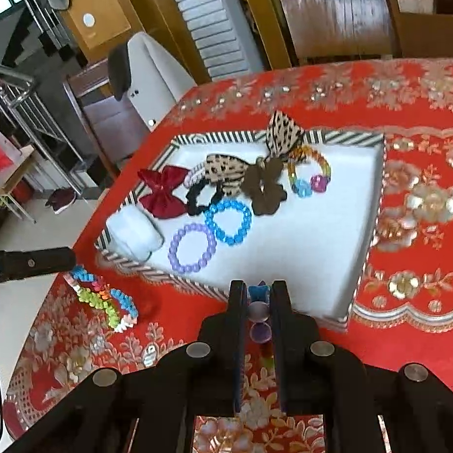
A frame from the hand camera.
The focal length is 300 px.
Prompt: Horizontal centring check: should the tray at (315, 245) move left or right, with the camera held still?
Response: Left.

Prompt: How far should the black scrunchie at (195, 209) move left/right, up/down and forward/back, in the camera's frame, to reach where the brown scrunchie at (260, 185) is?
Response: 3.3 inches right, 1.1 inches up, 1.4 inches back.

Prompt: Express, in the camera's frame, the shift needed to bring the brown scrunchie at (260, 185) to the location of the red bow at (162, 204): left/right, up/down, forward/back.
Response: 5.1 inches left, 0.8 inches down, 1.7 inches forward.

Prompt: Is the gripper opening of 3.2 inches too narrow to fit around the brown scrunchie at (260, 185)? Return a boolean.
Response: False

